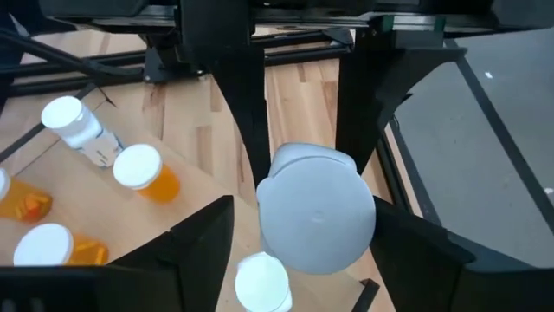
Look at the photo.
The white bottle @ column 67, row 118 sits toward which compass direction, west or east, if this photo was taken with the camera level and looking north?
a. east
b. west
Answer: b.
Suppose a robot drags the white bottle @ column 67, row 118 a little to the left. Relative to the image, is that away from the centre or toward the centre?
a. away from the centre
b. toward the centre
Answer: a.
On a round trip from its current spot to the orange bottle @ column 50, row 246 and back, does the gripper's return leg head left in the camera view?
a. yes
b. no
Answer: b.
